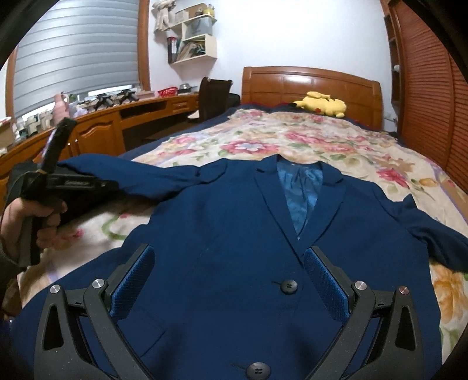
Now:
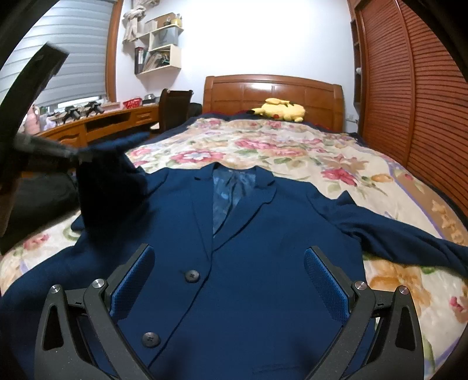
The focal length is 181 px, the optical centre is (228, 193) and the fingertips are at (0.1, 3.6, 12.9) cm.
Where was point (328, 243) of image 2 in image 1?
[400, 247]
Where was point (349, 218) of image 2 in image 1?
[417, 222]
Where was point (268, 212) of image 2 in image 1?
[346, 211]
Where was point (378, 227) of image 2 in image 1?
[437, 233]
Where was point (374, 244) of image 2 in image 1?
[436, 249]
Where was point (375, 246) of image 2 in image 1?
[437, 251]
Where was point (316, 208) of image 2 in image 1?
[386, 210]
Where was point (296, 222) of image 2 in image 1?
[373, 223]
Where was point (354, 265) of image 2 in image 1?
[421, 269]
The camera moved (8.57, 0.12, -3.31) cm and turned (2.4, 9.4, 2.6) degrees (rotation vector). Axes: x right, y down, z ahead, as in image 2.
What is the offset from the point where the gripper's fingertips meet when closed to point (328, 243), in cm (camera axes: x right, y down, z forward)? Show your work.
Same point in image 1: (400, 247)
Lens distortion: too large to triangulate
Estimated depth ≈ 23.0 cm
Right of the camera ≈ 14.6 cm
Down from the camera ≈ 7.4 cm
From the fingertips = (right, down, depth) - fingertips = (14.6, 7.4, 23.0) - (0.1, 3.6, 12.9) = (14.5, 3.8, 10.1) cm
Would the fingertips close on that exact spot? no
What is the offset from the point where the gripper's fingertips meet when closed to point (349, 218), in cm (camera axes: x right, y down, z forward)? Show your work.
Same point in image 1: (417, 222)
Lens distortion: too large to triangulate
Estimated depth ≈ 25.2 cm
Right of the camera ≈ 20.2 cm
Down from the camera ≈ 4.2 cm
From the fingertips = (right, down, depth) - fingertips = (20.2, 4.2, 25.2) - (0.1, 3.6, 12.9) = (20.1, 0.6, 12.3) cm
Would the fingertips close on that exact spot? no
